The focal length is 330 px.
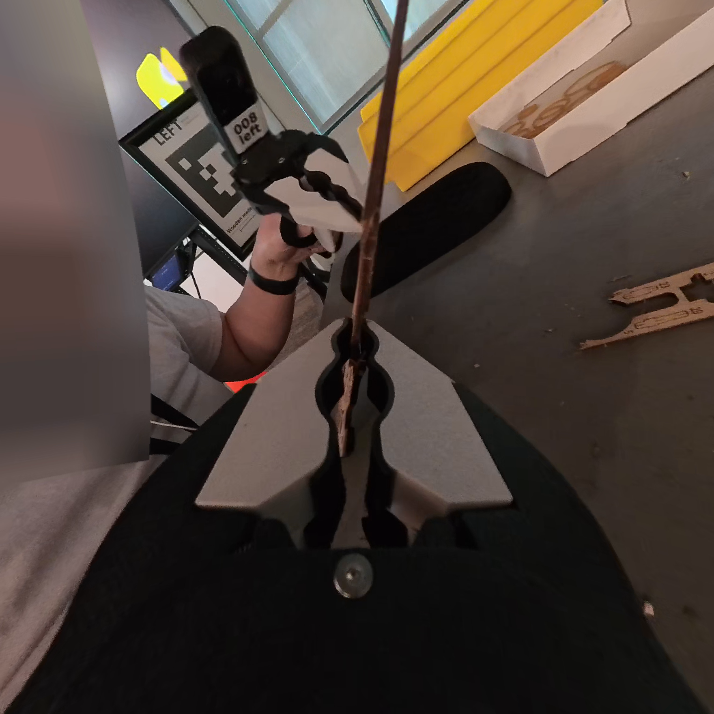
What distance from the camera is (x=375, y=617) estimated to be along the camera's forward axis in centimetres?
4.7

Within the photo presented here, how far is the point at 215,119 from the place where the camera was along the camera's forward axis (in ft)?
0.851

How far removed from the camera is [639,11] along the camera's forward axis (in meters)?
0.305

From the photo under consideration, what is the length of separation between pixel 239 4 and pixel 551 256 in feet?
9.976

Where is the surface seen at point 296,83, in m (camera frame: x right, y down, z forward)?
(-0.437, -1.985, 2.315)

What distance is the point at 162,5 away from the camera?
39.30 inches

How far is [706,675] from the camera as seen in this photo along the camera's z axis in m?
0.082

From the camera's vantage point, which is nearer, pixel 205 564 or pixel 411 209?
pixel 205 564

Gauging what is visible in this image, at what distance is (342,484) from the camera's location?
193 millimetres

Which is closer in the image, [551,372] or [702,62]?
[551,372]

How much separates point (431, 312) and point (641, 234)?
0.125m

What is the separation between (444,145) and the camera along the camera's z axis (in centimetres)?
41.5

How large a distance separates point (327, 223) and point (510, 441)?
0.690 feet

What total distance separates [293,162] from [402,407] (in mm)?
277

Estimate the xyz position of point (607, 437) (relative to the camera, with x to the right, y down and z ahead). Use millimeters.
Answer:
(95, 30, 125)

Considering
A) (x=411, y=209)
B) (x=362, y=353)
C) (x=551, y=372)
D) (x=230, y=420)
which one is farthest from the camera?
(x=411, y=209)

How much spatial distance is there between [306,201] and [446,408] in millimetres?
219

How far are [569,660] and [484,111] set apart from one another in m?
0.475

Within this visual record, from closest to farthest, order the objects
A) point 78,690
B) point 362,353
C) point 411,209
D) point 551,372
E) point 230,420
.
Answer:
1. point 78,690
2. point 230,420
3. point 362,353
4. point 551,372
5. point 411,209

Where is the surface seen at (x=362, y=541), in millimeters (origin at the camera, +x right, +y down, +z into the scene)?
(3, 91, 165)

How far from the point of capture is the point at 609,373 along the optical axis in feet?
0.453

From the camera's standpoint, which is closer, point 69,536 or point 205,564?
point 205,564

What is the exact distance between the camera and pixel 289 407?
0.286 ft
